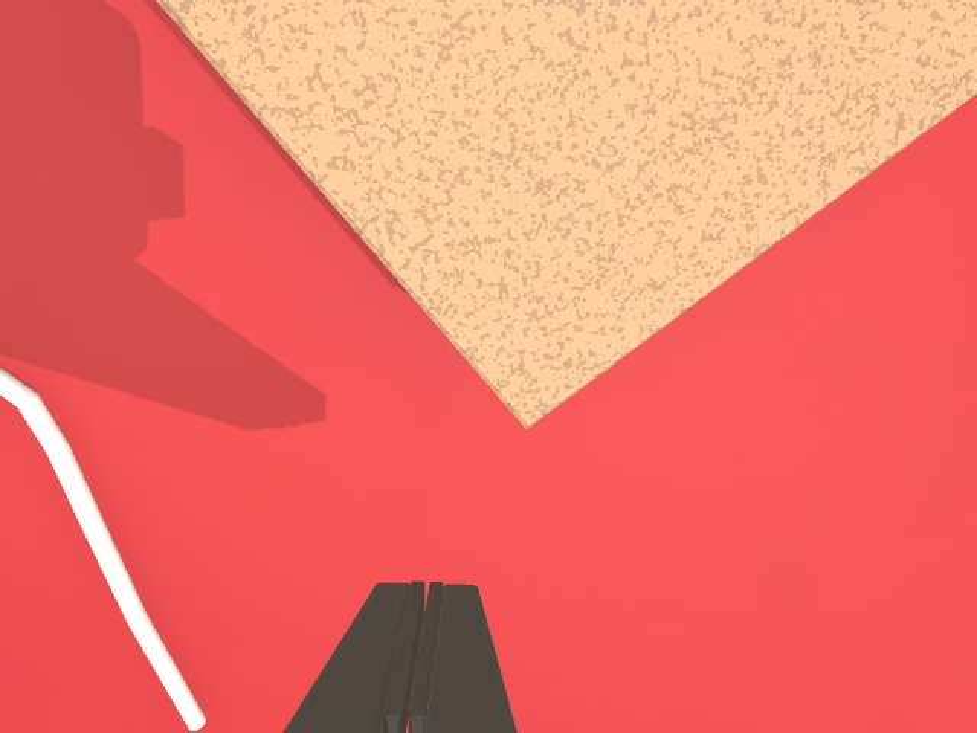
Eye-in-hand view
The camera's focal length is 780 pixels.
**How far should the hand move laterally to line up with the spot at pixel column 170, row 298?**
left by 4.9 centimetres

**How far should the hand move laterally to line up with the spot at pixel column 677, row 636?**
right by 5.9 centimetres

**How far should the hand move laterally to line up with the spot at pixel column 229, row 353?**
left by 4.0 centimetres

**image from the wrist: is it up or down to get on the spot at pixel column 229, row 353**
up

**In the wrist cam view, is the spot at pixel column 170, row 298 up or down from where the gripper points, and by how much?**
up by 4.5 centimetres

